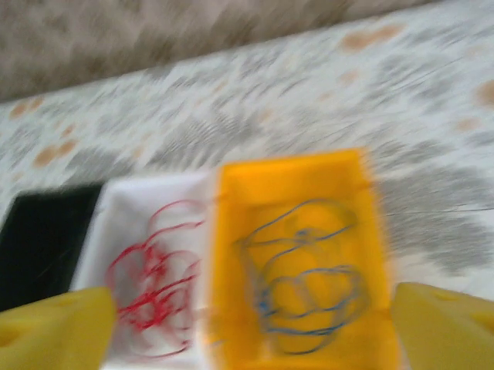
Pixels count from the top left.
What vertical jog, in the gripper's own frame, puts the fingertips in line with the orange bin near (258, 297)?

down by 135 millimeters

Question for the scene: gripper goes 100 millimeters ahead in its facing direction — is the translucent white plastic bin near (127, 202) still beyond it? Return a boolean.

true

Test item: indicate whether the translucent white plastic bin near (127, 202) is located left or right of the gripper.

left

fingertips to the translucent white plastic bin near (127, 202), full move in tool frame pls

left by 119 millimeters / down by 68 millimeters / forward by 191 millimeters

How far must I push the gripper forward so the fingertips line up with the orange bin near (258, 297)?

133 millimeters

